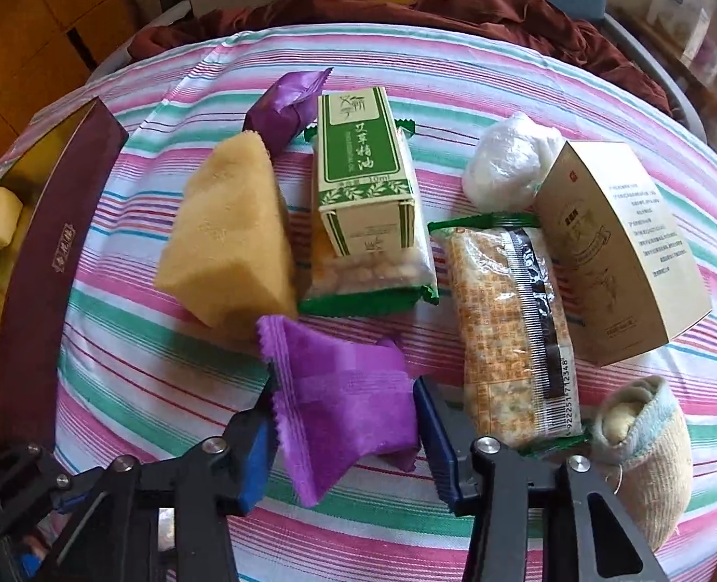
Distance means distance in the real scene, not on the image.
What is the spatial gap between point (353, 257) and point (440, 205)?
62 millimetres

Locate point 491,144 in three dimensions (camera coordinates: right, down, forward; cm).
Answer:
(6.4, -7.1, 13.3)

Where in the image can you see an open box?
(55, 259)

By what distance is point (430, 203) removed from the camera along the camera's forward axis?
156 mm

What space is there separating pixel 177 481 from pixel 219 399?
0.220ft

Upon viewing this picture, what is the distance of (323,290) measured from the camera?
4.95 inches

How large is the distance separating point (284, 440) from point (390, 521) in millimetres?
63

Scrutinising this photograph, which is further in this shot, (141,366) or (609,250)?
(141,366)

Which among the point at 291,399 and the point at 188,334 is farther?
the point at 188,334

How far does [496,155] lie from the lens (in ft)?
0.426

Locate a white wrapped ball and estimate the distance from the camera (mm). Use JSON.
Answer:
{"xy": [506, 161], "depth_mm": 128}

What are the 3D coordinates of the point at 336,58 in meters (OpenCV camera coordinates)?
(-0.017, -0.196, 0.217)

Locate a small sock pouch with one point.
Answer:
(652, 451)

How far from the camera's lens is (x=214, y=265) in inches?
3.20

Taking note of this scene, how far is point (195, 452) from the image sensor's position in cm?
6.8

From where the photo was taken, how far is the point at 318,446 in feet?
0.269

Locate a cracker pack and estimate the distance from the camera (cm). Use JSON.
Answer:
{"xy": [512, 332], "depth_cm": 10.9}

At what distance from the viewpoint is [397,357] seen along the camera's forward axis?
0.108 metres

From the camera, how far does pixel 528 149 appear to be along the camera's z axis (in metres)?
0.128

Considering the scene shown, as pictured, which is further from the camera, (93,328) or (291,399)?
(93,328)

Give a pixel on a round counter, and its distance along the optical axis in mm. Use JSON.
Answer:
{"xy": [403, 524], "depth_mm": 101}

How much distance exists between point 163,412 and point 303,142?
0.547 ft

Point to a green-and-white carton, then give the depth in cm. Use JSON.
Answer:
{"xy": [361, 161], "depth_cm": 10.3}
